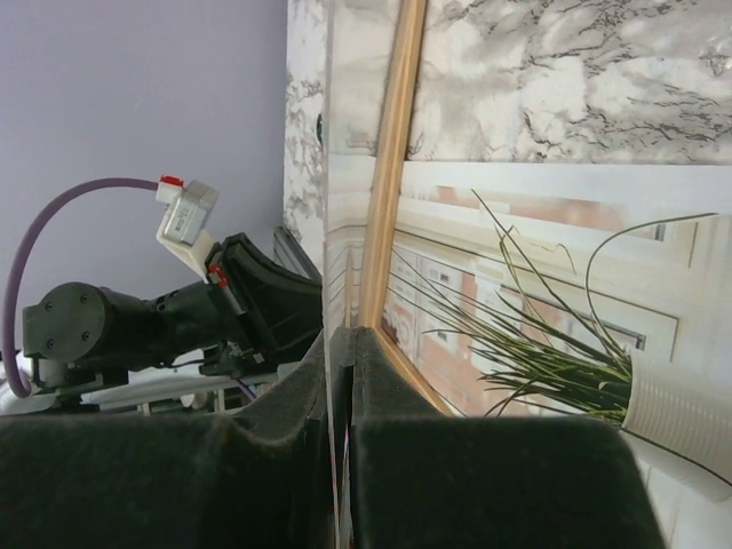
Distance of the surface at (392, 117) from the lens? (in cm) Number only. 34.8
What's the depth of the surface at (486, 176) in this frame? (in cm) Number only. 26.7
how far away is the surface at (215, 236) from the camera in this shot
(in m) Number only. 0.789
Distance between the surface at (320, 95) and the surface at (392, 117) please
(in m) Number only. 0.220
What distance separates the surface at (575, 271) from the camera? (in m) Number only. 0.213
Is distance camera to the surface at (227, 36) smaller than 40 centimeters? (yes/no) no
